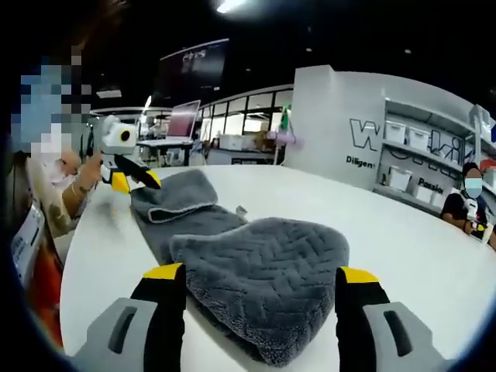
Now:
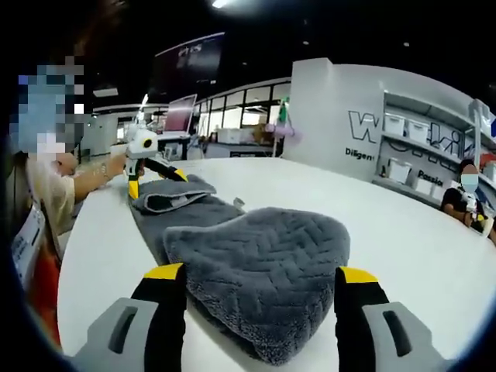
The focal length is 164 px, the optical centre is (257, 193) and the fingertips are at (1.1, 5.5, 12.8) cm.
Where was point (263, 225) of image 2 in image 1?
[265, 235]
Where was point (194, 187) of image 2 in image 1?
[196, 195]
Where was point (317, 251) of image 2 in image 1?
[318, 261]
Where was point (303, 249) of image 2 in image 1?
[304, 259]
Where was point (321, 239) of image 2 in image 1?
[322, 249]
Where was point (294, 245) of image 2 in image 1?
[296, 254]
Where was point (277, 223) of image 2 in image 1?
[279, 233]
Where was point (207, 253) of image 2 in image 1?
[212, 260]
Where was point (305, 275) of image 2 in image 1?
[306, 283]
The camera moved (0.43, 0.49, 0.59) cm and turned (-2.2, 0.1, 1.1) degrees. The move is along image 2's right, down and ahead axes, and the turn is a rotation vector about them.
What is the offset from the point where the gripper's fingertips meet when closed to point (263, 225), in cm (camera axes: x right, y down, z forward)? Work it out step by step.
Match in image 1: (265, 235)
Lens distortion: small
Without the rotation = (265, 235) rotated by (2.2, -0.1, -1.1) degrees = (265, 228)
Shift in y = 228 − 225 = 3 px, too small to triangulate
Depth by eye ≈ 20.0 cm
Right of the camera = (x − centre x) × depth / focal length = (263 − 257) × 20.0 / 164 = 0.7 cm
Down from the camera = (y − centre y) × depth / focal length = (225 − 193) × 20.0 / 164 = 3.9 cm
From the fingertips = (right, down, depth) − fingertips = (0.7, 3.9, 20.0) − (1.1, 5.5, 12.8) = (-0.4, -1.6, 7.2) cm
Would the fingertips close on that exact spot? no
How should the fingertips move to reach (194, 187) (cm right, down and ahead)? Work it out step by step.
Match in image 1: (196, 195)
Lens distortion: small
Without the rotation = (196, 195) rotated by (2.2, -0.1, -1.1) degrees = (196, 190)
Shift in y = 190 − 187 = 3 px, too small to triangulate
Depth by eye ≈ 29.3 cm
Right of the camera ≈ -11.8 cm
Down from the camera ≈ -1.0 cm
From the fingertips = (right, down, depth) − fingertips = (-11.8, -1.0, 29.3) − (1.1, 5.5, 12.8) = (-12.9, -6.5, 16.5) cm
Would the fingertips close on that exact spot? no
